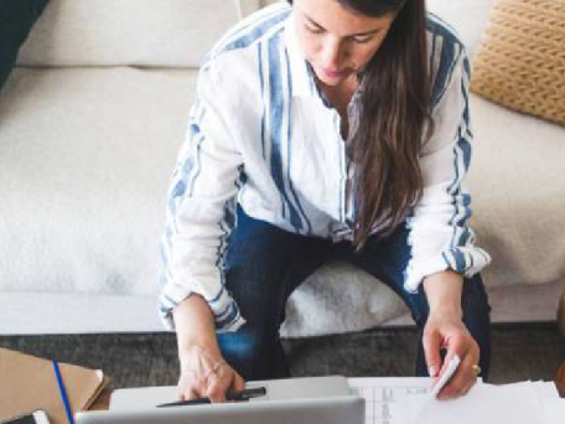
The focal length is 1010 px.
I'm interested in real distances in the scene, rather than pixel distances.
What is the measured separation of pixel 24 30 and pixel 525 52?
81 centimetres

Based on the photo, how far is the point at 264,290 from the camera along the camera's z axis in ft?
4.29

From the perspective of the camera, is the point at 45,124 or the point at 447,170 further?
the point at 45,124

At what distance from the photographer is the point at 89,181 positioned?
5.00ft

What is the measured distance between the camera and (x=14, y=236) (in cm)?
150

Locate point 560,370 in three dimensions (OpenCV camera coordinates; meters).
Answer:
(0.41, 0.23, 1.44)

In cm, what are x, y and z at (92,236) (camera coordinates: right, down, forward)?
(-27, 3, 148)

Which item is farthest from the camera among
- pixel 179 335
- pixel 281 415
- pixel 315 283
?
pixel 315 283

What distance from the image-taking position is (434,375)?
42.9 inches

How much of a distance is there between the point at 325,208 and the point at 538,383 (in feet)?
1.22

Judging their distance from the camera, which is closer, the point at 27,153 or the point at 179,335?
the point at 179,335

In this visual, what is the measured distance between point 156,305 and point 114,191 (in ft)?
0.66

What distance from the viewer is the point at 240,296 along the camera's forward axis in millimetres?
1293

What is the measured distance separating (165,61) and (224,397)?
2.91 feet

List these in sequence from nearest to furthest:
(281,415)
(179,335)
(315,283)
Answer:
(281,415) → (179,335) → (315,283)

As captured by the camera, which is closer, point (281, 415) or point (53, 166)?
point (281, 415)

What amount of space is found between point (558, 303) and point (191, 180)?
2.23 ft

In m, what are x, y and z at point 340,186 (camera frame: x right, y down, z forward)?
(0.07, -0.03, 1.25)

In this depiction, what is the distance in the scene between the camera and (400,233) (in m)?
1.34

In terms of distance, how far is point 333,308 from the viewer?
1.49 m

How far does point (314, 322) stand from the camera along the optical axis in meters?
1.52

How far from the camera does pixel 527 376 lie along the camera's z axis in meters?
1.68

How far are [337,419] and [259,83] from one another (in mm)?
468
